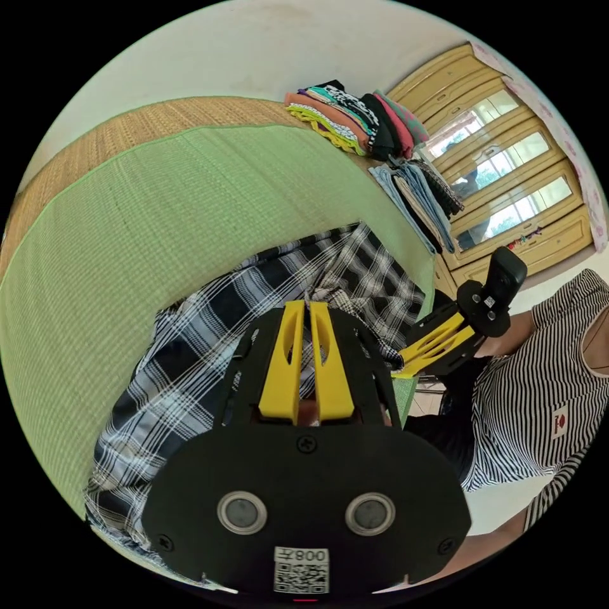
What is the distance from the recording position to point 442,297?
1.737 ft

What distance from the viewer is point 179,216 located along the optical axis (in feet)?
0.65

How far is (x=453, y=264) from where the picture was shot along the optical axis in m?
1.34

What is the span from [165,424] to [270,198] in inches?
14.63

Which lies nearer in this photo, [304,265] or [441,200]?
[304,265]

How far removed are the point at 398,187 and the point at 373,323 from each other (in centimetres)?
64.8

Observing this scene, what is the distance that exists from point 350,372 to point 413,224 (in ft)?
2.55

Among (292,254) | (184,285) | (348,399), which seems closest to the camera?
(348,399)

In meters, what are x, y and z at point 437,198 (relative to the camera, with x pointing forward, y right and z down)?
(0.741, 0.746, -0.643)

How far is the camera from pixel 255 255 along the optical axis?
0.23 metres

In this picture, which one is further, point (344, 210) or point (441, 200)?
point (441, 200)

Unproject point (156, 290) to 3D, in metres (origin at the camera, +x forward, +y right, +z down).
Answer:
(0.169, -0.181, -0.025)

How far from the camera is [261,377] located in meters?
0.07

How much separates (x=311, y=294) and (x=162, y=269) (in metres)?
0.21

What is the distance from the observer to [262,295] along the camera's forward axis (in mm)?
225

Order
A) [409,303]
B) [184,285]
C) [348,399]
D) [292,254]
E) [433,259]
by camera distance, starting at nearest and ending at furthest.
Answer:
[348,399] < [184,285] < [292,254] < [409,303] < [433,259]

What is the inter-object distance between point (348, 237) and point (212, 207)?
262mm

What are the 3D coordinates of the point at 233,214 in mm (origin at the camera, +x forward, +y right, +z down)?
(244, -117, -152)

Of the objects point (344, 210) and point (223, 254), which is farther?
point (344, 210)

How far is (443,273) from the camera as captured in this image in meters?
1.47

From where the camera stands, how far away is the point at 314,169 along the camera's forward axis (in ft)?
1.29

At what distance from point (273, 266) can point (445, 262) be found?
6.027 feet

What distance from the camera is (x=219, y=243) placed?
0.22 meters
